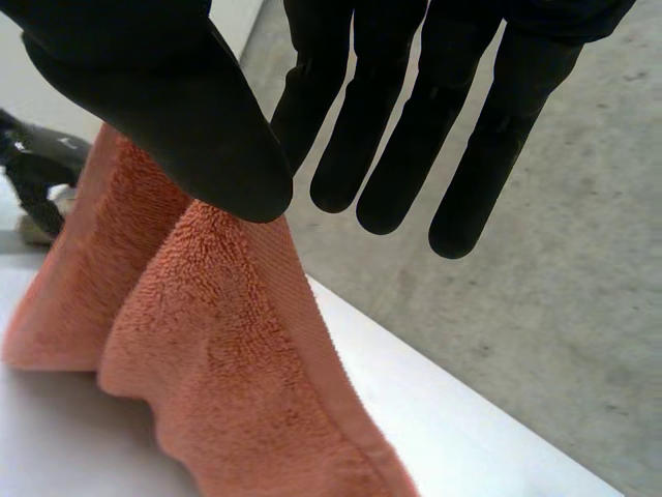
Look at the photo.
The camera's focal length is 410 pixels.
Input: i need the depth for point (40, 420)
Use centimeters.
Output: 29.4 cm
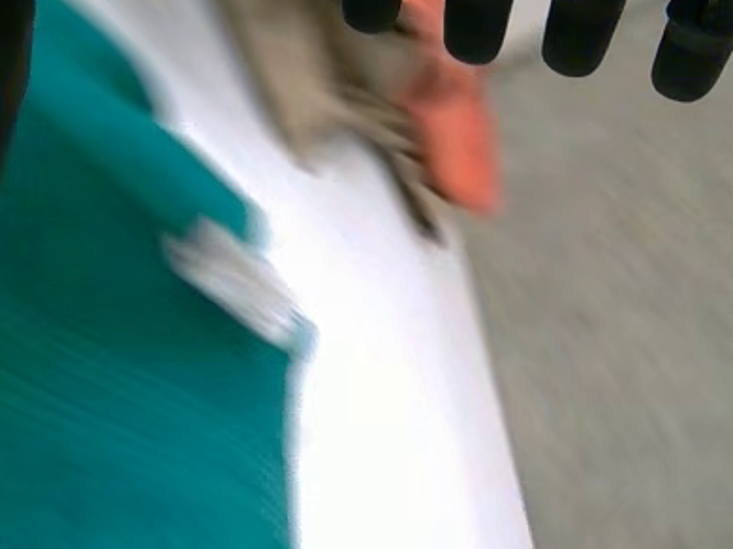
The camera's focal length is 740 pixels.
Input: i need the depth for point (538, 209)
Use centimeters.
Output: 79.5 cm
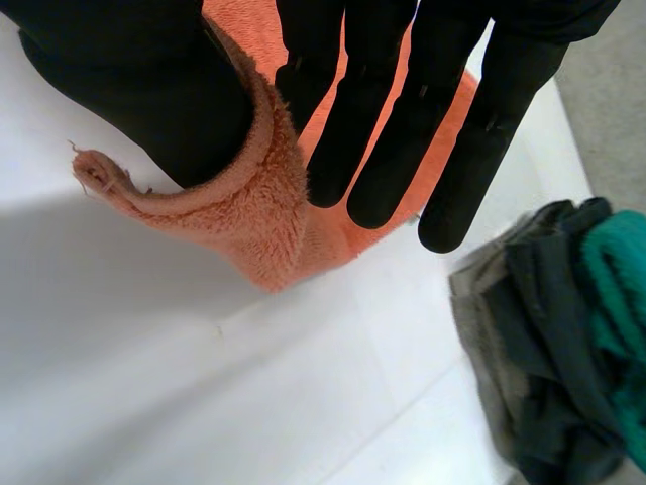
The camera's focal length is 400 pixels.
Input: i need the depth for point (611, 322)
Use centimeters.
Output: 28.4 cm
